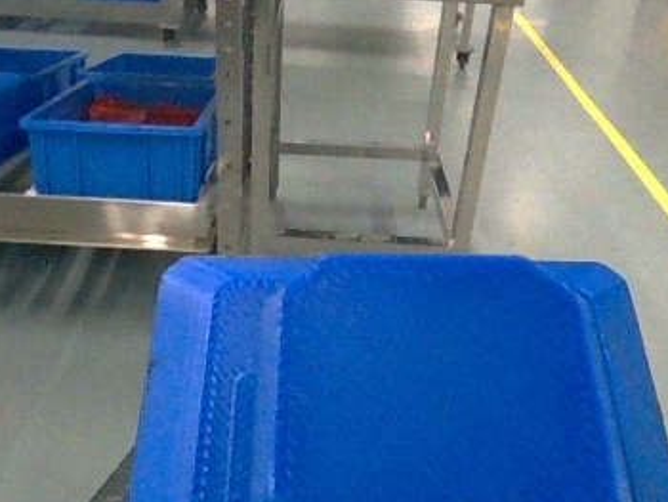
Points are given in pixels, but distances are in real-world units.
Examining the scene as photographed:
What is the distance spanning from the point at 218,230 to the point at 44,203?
1.198 feet

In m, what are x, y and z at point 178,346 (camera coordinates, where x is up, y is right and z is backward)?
(-0.009, -0.014, -0.069)

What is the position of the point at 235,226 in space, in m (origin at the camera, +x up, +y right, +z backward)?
(0.053, -0.214, -1.686)

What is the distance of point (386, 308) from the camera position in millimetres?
70

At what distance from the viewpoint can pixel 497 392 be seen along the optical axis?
6.6 centimetres

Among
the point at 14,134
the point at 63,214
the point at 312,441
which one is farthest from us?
the point at 14,134

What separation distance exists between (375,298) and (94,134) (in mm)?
1499

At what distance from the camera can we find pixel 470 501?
0.061 meters

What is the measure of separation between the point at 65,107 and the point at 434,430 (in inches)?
70.15

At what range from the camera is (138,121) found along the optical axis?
1.797 metres

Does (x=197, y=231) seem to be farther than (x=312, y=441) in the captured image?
Yes

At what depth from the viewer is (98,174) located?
151.5 cm

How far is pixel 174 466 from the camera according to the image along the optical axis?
65 millimetres

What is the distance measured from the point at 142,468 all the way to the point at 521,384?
3.3cm

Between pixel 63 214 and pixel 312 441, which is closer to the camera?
pixel 312 441

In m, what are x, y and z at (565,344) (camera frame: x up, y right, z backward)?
(-0.008, 0.020, -0.069)

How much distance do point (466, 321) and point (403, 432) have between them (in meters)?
0.012

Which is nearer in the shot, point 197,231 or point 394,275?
point 394,275

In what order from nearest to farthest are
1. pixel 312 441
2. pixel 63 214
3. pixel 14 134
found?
pixel 312 441 < pixel 63 214 < pixel 14 134

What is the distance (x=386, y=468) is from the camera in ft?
0.203

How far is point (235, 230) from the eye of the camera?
1.689m

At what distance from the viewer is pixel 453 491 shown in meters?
0.061
